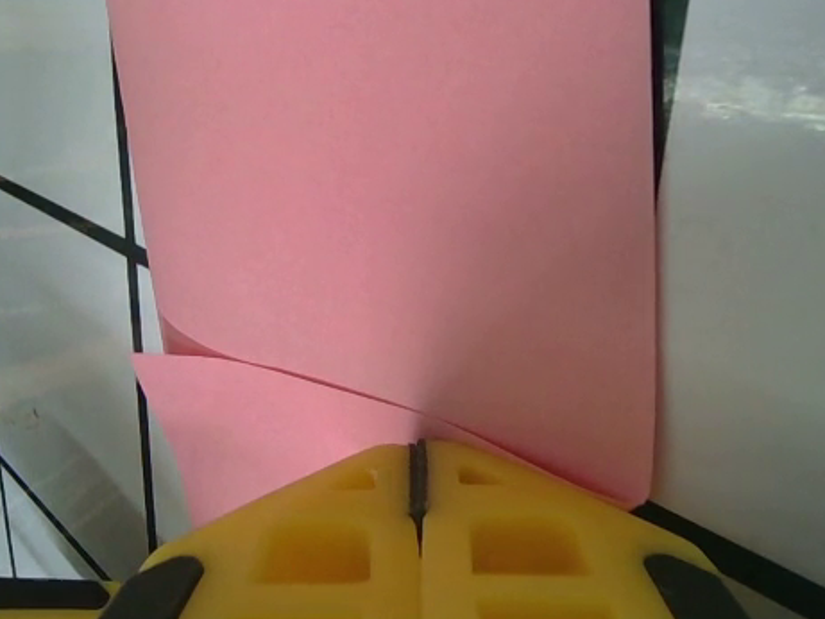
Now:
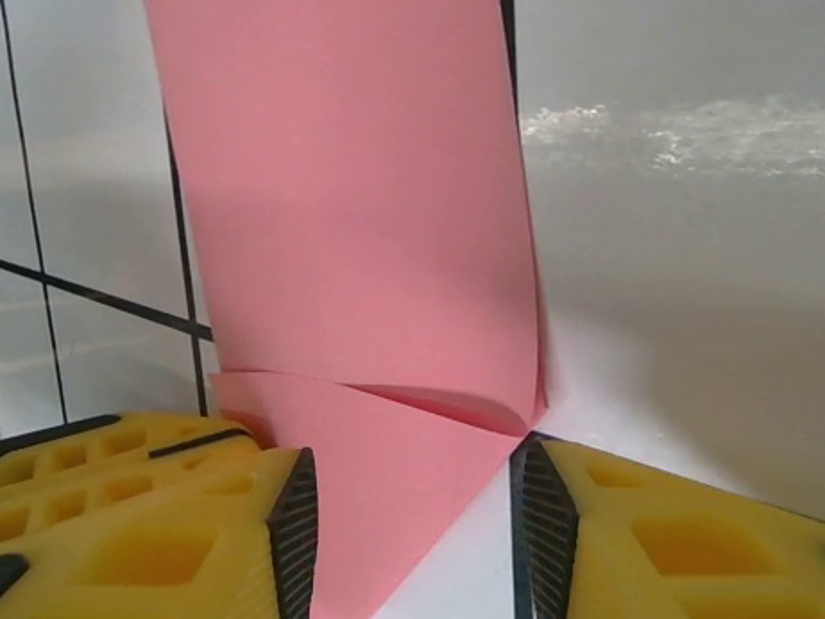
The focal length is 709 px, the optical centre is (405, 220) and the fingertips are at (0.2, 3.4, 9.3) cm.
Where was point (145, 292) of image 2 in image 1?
[69, 194]
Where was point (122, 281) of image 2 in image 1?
[40, 176]
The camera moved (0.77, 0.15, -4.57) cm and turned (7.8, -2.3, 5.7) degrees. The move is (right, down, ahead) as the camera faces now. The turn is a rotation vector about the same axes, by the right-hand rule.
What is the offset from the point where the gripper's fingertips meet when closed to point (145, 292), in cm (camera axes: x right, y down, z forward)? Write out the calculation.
Same point in image 1: (69, 194)
Lens distortion: small
With the camera's turn undone = (69, 194) rotated by (-7.8, 2.3, -5.7) degrees = (105, 322)
Disparity in x = 105 - 145 = -40 px
Pixels from centre = 105 - 405 = -300 px
Depth = (focal length * move right - pixels from centre * move ahead) / disparity = (709 * 0.77 - (-300) * (-4.57)) / (-40) = (545.93 - 1371) / (-40) = -825.07 / (-40) = 20.6 cm
Right of the camera = (x - centre x) * depth / focal length = (145 - 405) * 20.6 / 709 = -7.6 cm
Down from the camera = (y - centre y) * depth / focal length = (292 - 220) * 20.6 / 709 = 2.1 cm
From the fingertips = (right, down, depth) - fingertips = (-7.6, 2.1, 20.6) - (0.2, 3.4, 9.3) = (-7.8, -1.3, 11.3) cm
Between the fingers? no
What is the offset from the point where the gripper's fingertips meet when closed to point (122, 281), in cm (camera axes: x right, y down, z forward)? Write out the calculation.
Same point in image 1: (40, 176)
Lens distortion: small
With the camera's turn undone = (40, 176) rotated by (-7.8, 2.3, -5.7) degrees = (76, 307)
Disparity in x = 76 - 122 = -46 px
Pixels from centre = 76 - 405 = -329 px
Depth = (focal length * move right - pixels from centre * move ahead) / disparity = (709 * 0.77 - (-329) * (-4.57)) / (-46) = (545.93 - 1503.53) / (-46) = -957.6 / (-46) = 20.8 cm
Right of the camera = (x - centre x) * depth / focal length = (122 - 405) * 20.8 / 709 = -8.3 cm
Down from the camera = (y - centre y) * depth / focal length = (281 - 220) * 20.8 / 709 = 1.8 cm
From the fingertips = (right, down, depth) - fingertips = (-8.3, 1.8, 20.8) - (0.2, 3.4, 9.3) = (-8.5, -1.6, 11.5) cm
Between the fingers? no
